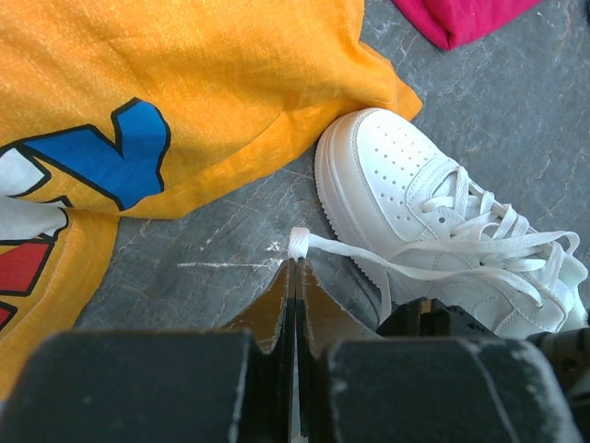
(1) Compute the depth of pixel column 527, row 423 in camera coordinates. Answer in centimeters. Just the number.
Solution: 2.9
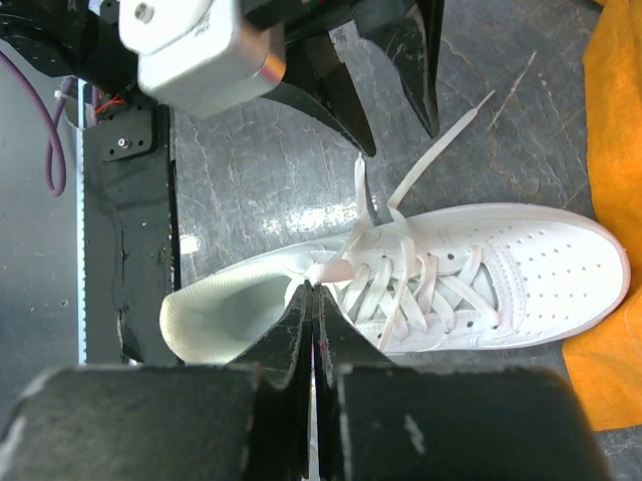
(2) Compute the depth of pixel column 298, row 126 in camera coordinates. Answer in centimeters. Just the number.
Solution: 35.4
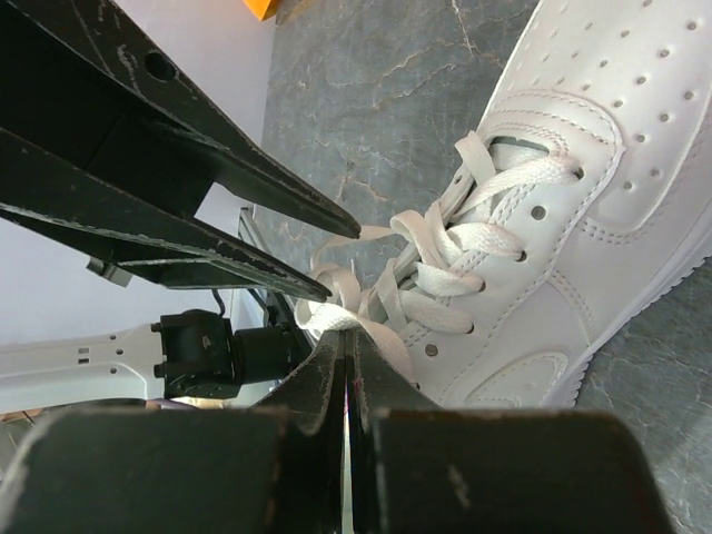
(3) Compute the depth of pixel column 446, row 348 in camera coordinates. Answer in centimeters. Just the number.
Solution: 13.1
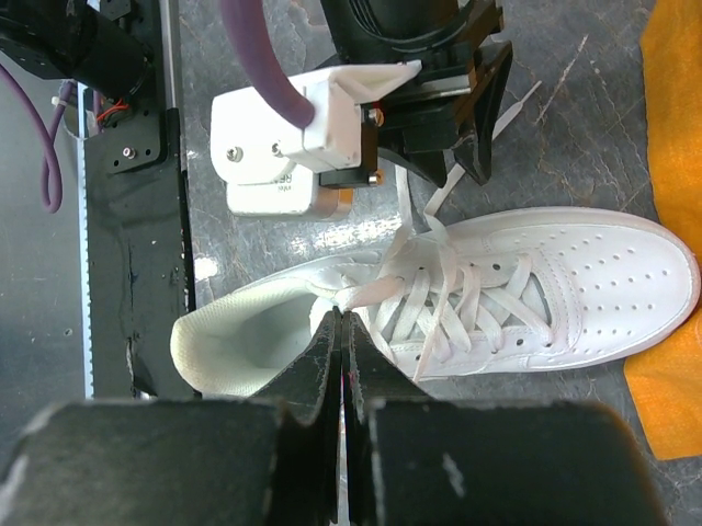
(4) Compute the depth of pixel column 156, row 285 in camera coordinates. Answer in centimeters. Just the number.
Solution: 38.8
